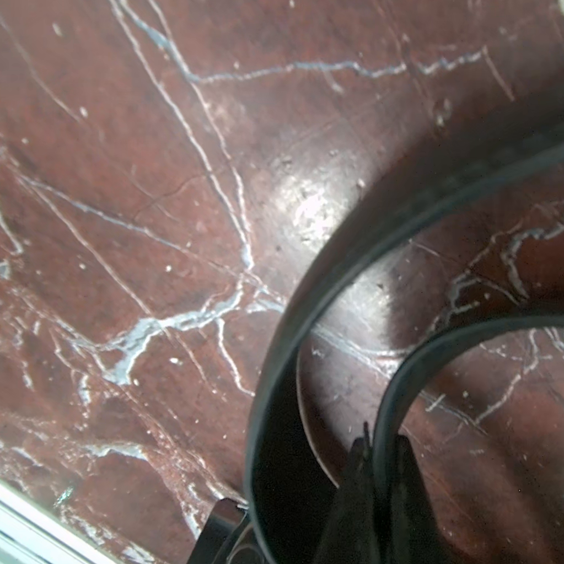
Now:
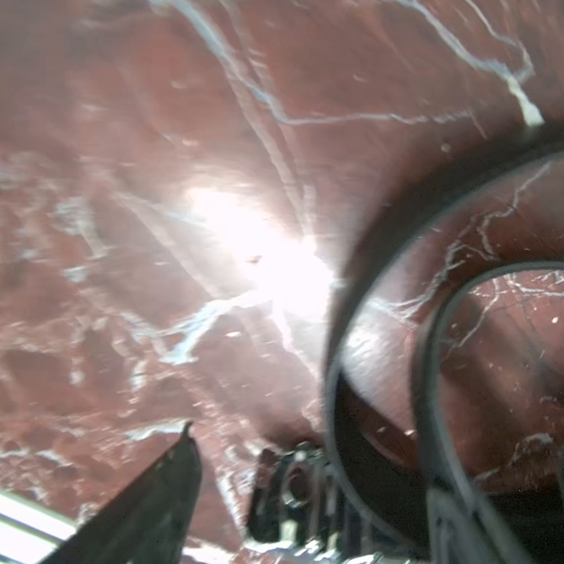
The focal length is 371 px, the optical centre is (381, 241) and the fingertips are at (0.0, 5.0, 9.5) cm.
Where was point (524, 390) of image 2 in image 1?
out of view
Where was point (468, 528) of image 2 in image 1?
out of view
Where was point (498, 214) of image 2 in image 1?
[538, 234]
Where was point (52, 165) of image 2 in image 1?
out of view
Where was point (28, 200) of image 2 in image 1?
out of view
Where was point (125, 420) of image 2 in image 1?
[83, 433]
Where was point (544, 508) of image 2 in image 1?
out of view
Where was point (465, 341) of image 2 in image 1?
[483, 418]
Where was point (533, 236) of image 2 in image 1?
out of view
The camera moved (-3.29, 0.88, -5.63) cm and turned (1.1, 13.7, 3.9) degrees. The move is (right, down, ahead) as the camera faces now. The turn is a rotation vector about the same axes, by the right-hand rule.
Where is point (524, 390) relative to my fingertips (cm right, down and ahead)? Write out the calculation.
Match in image 1: out of view, so can't triangulate
Depth ≈ 19.4 cm
Right of the camera ≈ 7.5 cm
Down from the camera ≈ 7.3 cm
Offset = (right, down, depth) - fingertips = (7.5, 7.3, 19.4) - (0.0, 5.0, 9.5) = (7.5, 2.3, 9.9) cm
Would closing now pinch that exact spot? no
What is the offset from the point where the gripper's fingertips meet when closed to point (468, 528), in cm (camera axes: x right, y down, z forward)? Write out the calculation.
Match in image 1: out of view, so can't triangulate
Depth ≈ 12.5 cm
Right of the camera ≈ 2.9 cm
Down from the camera ≈ 9.1 cm
Offset = (right, down, depth) - fingertips = (2.9, 9.1, 12.5) - (0.0, 5.0, 9.5) = (2.9, 4.1, 3.0) cm
Would closing now pinch that exact spot? no
